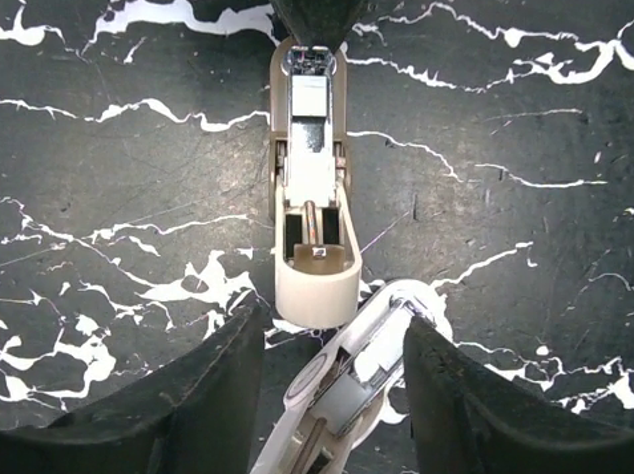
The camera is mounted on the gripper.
### How far from the camera would you say the point at <205, 81> is?
around 0.193m

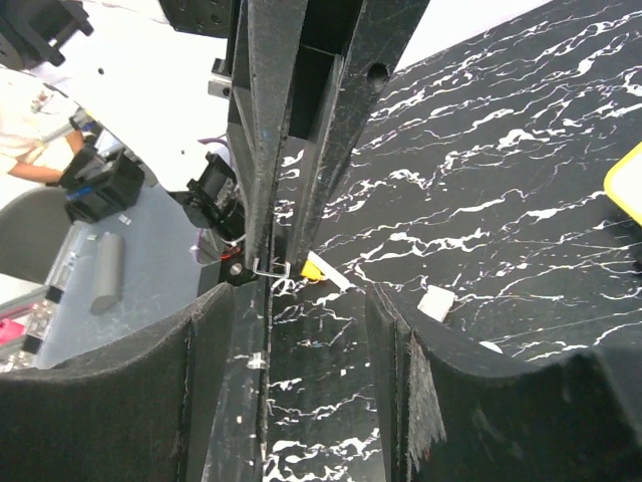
### How far from the camera would you say the point at <339, 154> is?
around 0.145m

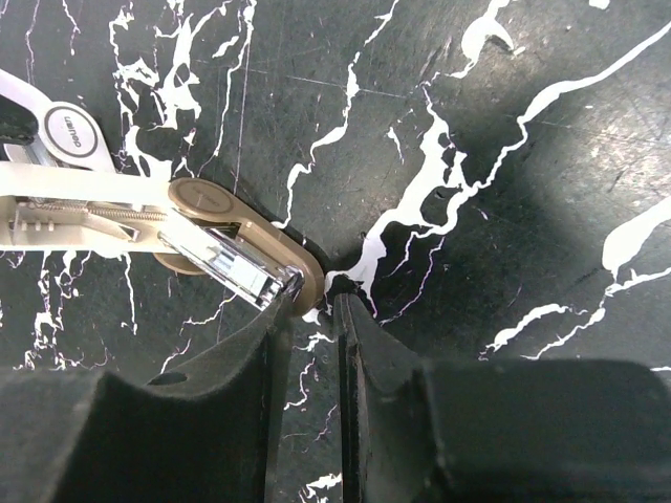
### How far from the camera would you say the point at <251, 199> is?
around 0.158m

